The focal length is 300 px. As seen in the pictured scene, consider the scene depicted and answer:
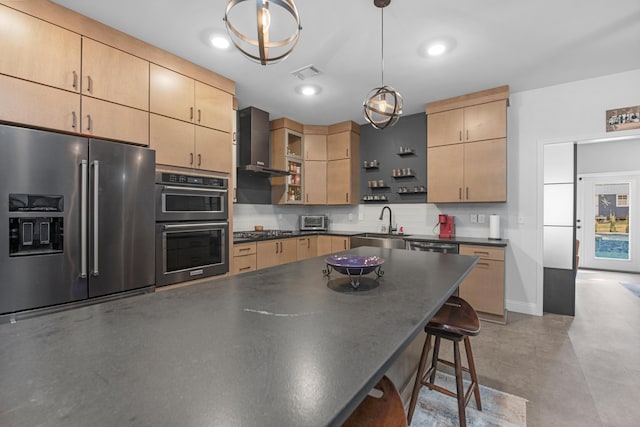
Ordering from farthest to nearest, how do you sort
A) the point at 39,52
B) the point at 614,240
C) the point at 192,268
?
the point at 614,240, the point at 192,268, the point at 39,52

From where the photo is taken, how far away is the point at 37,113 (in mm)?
1968

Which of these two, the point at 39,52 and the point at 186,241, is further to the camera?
the point at 186,241

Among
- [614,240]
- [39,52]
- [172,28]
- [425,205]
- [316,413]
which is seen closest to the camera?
[316,413]

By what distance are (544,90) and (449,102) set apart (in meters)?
1.04

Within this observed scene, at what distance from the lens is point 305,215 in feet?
17.0

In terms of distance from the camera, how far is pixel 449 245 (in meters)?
3.45

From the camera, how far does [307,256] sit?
443 cm

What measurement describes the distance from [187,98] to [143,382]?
2.78 metres

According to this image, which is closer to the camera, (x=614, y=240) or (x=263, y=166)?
(x=263, y=166)

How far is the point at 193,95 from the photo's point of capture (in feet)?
9.36

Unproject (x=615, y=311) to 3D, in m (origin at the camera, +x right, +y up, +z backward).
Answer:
(3.62, -1.20, -3.62)

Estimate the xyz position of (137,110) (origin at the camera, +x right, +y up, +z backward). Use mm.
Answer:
(-1509, 852, -2443)

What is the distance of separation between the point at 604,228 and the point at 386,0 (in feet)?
23.1

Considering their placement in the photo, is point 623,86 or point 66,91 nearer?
point 66,91

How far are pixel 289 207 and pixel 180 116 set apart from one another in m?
2.56

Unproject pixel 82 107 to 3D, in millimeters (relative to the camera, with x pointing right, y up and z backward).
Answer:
(-1732, 773, -2154)

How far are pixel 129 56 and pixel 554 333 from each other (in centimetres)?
468

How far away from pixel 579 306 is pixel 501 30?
3.60 meters

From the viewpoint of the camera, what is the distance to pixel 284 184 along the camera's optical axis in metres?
4.58

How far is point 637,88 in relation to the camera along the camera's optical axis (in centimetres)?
304

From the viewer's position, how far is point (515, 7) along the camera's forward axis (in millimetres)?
2090

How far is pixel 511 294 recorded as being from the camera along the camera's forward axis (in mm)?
3662
